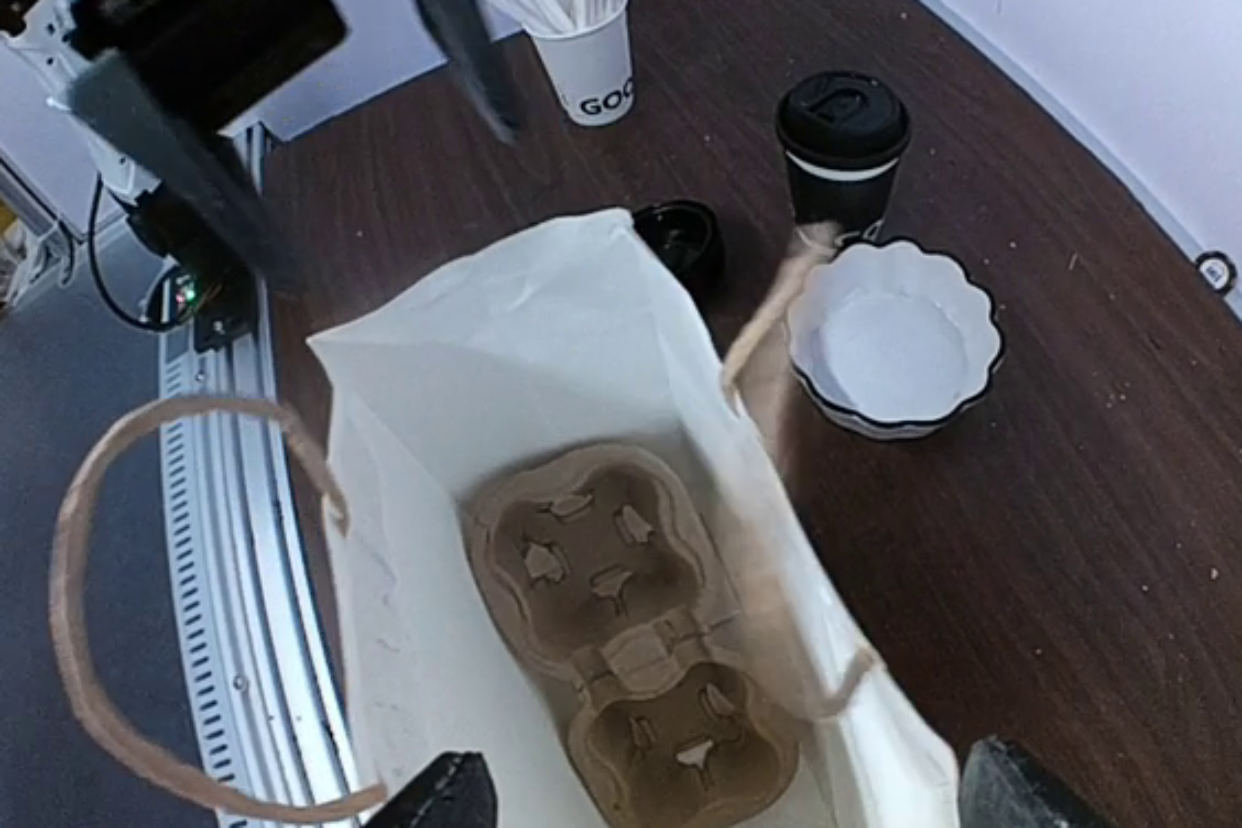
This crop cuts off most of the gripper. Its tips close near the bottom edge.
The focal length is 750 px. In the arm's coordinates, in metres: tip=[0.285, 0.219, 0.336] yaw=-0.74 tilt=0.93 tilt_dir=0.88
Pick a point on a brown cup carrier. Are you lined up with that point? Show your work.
Brown cup carrier: pixel (595, 562)
Spot straight below the gripper: (765, 783)
Gap right in the image ≈ -0.082 m
Gap up in the image ≈ 0.111 m
Image right, in the arm's axes = (cos(yaw), sin(yaw)) = (cos(-0.74), sin(-0.74)) = (0.738, -0.674)
Image up, in the arm's axes = (-sin(yaw), cos(yaw)) = (0.674, 0.738)
Move = gap right × image right + gap up × image up = -0.082 × (0.738, -0.674) + 0.111 × (0.674, 0.738) = (0.014, 0.137) m
New position = tip + move = (0.285, 0.219) + (0.014, 0.137) = (0.299, 0.356) m
Distance to move = √(0.014² + 0.137²) = 0.138 m
Lined up (within 0.02 m)? 0.138 ≥ 0.02, so no
